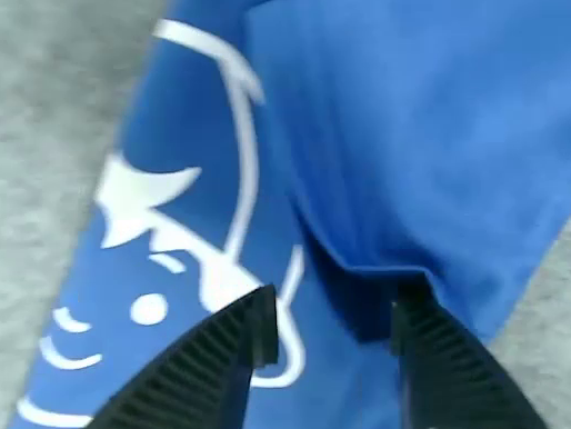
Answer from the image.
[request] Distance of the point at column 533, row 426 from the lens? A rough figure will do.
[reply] Approximately 81 mm.
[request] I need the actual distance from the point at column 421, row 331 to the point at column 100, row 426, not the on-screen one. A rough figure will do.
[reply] They're about 65 mm apart.
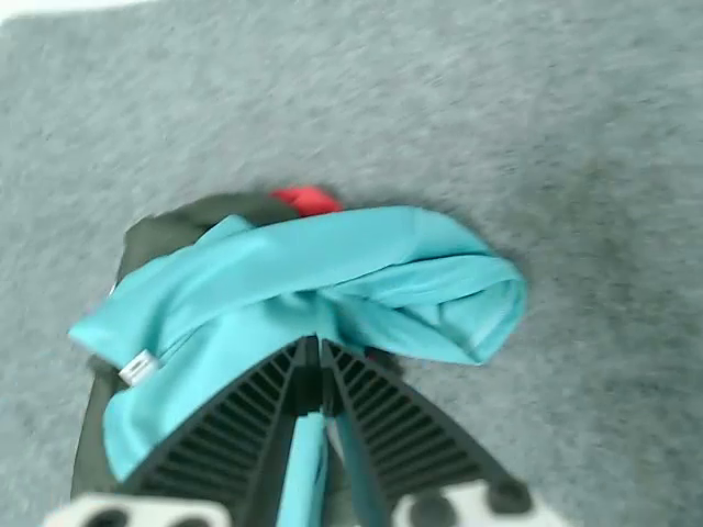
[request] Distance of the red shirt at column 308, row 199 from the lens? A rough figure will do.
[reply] Approximately 301 mm.
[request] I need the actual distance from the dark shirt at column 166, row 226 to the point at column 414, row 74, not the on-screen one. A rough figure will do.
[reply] They're about 183 mm apart.
